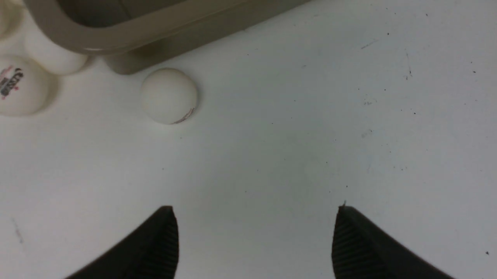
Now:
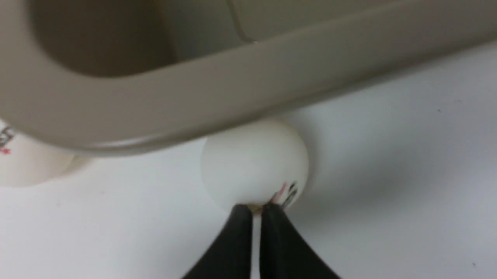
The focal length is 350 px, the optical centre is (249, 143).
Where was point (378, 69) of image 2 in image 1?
[185, 20]
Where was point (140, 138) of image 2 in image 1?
[101, 50]
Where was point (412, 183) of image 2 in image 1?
[232, 92]
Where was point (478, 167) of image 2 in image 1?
[263, 80]
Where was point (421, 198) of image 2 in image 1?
[237, 99]
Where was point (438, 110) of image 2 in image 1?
[241, 54]
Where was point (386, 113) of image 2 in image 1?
[214, 58]
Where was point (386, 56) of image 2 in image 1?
[187, 15]
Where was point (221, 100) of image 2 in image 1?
[129, 34]
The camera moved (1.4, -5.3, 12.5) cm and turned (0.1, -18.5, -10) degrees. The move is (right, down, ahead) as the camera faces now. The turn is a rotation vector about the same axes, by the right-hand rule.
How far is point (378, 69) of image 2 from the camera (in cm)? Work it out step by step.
In image 1: (185, 20)
Lens distortion: small
With the camera's turn undone = (185, 20) rotated by (-0.1, 18.5, 10) degrees = (321, 21)
Shift in x = 321 - 378 = -57 px
Pixels from centre = 321 - 249 = 72 px
Depth = (focal length × move right - pixels from centre × move ahead) / shift = (350 × 1.4 - 72 × 12.5) / (-57) = (490 - 900) / (-57) = -410 / (-57) = 7.2 cm
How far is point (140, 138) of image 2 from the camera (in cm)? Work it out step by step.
In image 1: (101, 50)
Lens distortion: small
With the camera's turn undone = (101, 50) rotated by (-0.1, 18.5, 10) degrees = (238, 44)
Shift in x = 238 - 140 = 98 px
Pixels from centre = 238 - 249 = -11 px
Depth = (focal length × move right - pixels from centre × move ahead) / shift = (350 × 1.4 - (-11) × 12.5) / 98 = (490 - (-137.5)) / 98 = 627.5 / 98 = 6.4 cm
